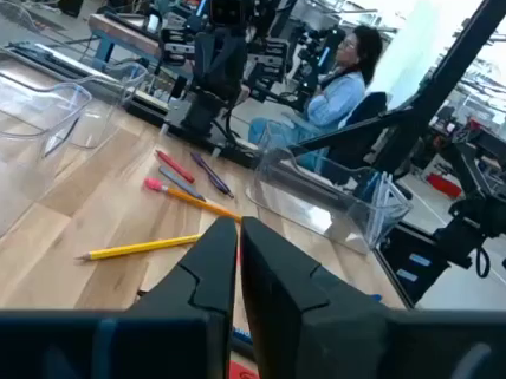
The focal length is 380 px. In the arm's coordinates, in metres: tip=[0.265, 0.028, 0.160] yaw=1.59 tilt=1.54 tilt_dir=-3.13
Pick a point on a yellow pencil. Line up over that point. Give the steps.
Yellow pencil: pixel (147, 247)
Spot straight below the gripper: below the image
Error right in the image ~ -0.002 m
Error up in the image ~ 0.232 m
Image right, in the arm's axes = (cos(yaw), sin(yaw)) = (cos(1.59), sin(1.59)) = (-0.019, 1.000)
Image up, in the arm's axes = (-sin(yaw), cos(yaw)) = (-1.000, -0.019)
Move = error right * image right + error up * image up = -0.002 * (-0.019, 1.000) + 0.232 * (-1.000, -0.019) = (-0.232, -0.006) m
Target = tip + move = (0.265, 0.028) + (-0.232, -0.006) = (0.033, 0.022) m
Length of the move = sqrt((-0.232)**2 + (-0.006)**2) = 0.232 m
Lined up before the move (within 0.02 m)? 0.232 >= 0.02, so no
